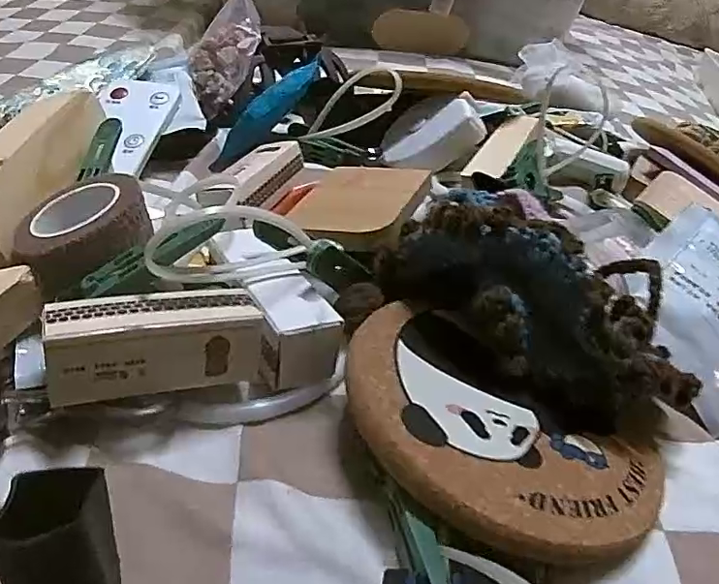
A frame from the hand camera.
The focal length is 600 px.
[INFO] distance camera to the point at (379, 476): 14.1 centimeters
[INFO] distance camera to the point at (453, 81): 28.2 centimeters
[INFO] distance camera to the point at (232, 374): 14.8 centimeters
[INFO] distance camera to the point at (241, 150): 27.4 centimeters
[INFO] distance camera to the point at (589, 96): 40.1 centimeters
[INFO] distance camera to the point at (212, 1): 54.0 centimeters
